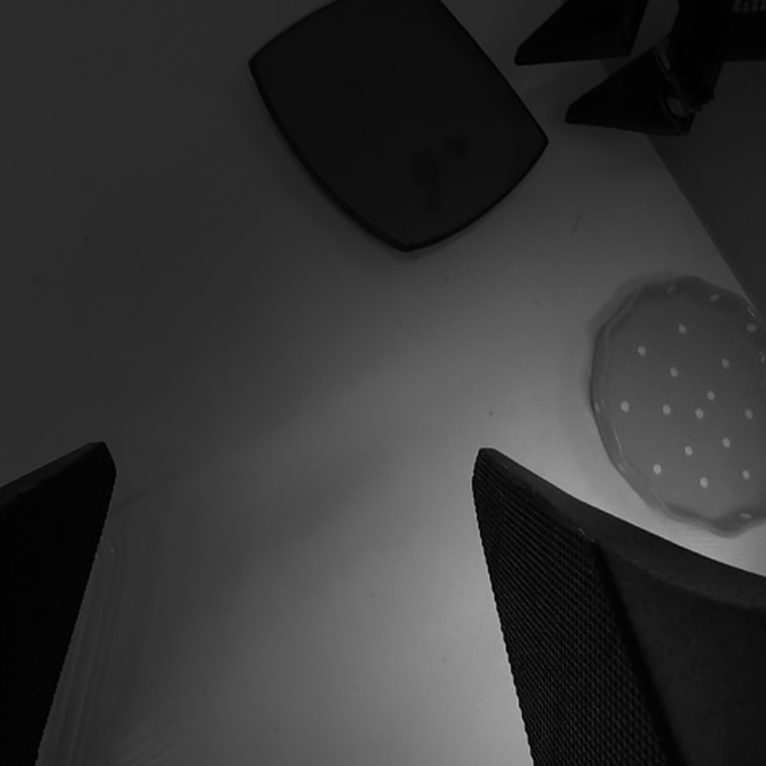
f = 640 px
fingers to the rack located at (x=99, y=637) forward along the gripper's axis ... 2.5 cm
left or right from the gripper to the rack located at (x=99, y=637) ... Left
